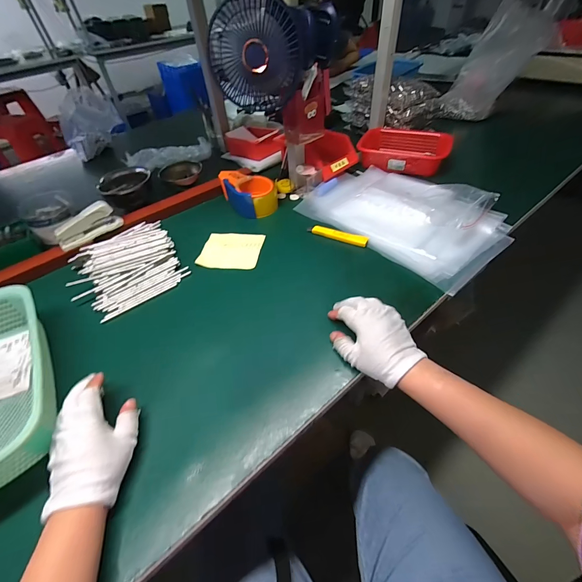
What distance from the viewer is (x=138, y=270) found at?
0.56 meters

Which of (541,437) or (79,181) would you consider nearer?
(541,437)

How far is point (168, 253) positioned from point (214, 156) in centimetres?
51.2

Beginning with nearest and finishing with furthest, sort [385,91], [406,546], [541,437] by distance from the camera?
1. [541,437]
2. [406,546]
3. [385,91]

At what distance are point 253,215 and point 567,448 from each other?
0.60 meters

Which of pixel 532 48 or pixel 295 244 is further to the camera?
pixel 532 48

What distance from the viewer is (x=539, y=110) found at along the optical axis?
49.03 inches

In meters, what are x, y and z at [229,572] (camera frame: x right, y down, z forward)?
(-0.092, 0.421, 0.447)

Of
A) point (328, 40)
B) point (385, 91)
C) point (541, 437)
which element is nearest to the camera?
point (541, 437)

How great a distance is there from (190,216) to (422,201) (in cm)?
50.0

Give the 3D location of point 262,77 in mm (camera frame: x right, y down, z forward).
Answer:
(-50, -373, 521)

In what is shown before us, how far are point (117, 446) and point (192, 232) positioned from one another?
42.2cm

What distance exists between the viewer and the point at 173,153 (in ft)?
2.81

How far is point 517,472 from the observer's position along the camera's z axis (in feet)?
0.97

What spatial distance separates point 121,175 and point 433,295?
743 millimetres

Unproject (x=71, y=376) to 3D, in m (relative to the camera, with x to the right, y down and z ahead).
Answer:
(-0.321, 0.124, 0.437)

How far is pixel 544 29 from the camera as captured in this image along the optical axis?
0.73 metres

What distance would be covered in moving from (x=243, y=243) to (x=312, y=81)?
1.051 ft

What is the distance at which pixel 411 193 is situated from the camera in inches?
24.71

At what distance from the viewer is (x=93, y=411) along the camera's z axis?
342mm

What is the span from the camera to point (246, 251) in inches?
23.38

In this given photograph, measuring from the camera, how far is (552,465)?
281 millimetres

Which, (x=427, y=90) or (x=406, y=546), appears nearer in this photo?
(x=406, y=546)
